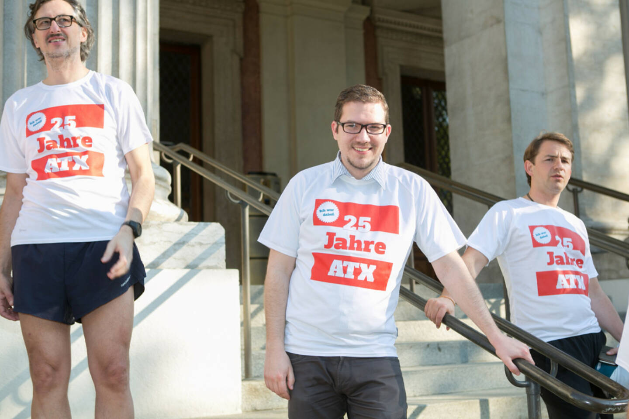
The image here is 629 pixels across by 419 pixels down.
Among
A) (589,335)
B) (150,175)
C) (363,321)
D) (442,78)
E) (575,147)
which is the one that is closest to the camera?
(363,321)

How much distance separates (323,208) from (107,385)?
2.75ft

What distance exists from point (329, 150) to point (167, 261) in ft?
18.9

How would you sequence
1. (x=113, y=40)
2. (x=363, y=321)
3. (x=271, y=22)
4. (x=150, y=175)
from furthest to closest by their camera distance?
(x=271, y=22) > (x=113, y=40) > (x=150, y=175) > (x=363, y=321)

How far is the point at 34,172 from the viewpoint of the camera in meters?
2.29

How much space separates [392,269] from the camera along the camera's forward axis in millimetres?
2086

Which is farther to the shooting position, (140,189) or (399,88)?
(399,88)

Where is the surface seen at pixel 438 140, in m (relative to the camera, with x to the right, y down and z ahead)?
(1.86, -1.04, 11.00)

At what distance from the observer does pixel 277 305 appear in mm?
2094

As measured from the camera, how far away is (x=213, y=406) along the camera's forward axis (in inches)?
148

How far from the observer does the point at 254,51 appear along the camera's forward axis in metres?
9.54

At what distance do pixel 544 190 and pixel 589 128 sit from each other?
371 centimetres

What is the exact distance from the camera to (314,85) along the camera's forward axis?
31.1ft

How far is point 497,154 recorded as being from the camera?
6.30 m

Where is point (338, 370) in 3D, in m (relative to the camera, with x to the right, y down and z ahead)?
(0.06, 0.44, 2.00)

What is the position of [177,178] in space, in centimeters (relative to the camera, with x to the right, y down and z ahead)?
(-94, -21, 504)

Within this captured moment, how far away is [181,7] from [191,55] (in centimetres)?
69

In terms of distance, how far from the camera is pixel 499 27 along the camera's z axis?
6387 mm

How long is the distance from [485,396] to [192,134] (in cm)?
623

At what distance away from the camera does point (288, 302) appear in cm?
212

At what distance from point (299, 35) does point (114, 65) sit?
5.41 m

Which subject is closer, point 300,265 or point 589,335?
point 300,265
